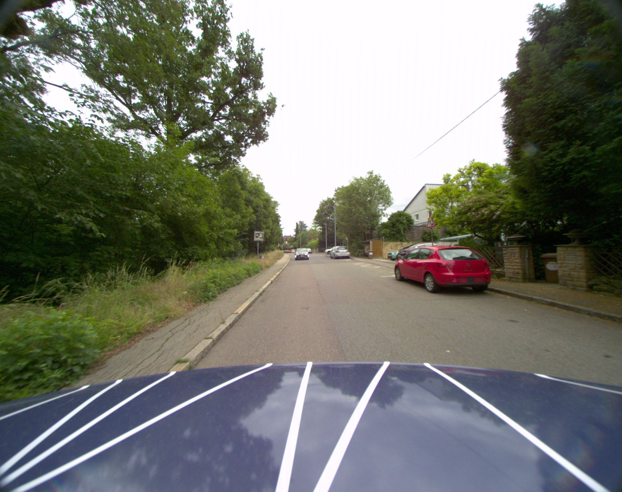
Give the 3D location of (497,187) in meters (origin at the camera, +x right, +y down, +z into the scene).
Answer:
(8.83, -2.78, 10.85)

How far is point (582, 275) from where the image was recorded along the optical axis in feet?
18.8

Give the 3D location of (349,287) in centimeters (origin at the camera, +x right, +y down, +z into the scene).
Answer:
(149, 161, 886)

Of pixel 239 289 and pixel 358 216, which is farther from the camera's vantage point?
pixel 358 216

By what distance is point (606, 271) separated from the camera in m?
5.68

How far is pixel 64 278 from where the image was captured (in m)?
6.37

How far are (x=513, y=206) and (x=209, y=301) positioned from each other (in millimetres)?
10669

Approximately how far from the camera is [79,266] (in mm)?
7331

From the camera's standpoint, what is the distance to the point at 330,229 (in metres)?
62.3

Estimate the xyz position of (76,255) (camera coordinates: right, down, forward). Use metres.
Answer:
(-7.60, 0.32, 7.37)

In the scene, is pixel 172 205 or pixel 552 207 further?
pixel 172 205

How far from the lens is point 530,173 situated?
5332 millimetres

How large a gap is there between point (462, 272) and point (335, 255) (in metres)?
19.7

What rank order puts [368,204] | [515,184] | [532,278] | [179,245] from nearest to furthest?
[515,184] < [532,278] < [179,245] < [368,204]

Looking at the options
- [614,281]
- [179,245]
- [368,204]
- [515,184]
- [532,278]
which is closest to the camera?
[614,281]

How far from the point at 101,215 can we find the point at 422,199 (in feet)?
120

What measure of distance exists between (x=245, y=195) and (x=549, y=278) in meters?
21.5

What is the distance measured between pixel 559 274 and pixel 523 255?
48.1 inches

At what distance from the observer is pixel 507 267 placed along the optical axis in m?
7.83

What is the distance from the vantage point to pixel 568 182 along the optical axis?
495cm

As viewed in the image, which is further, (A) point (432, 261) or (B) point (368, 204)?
(B) point (368, 204)

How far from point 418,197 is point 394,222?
572 inches

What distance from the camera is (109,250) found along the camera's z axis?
7.82 metres
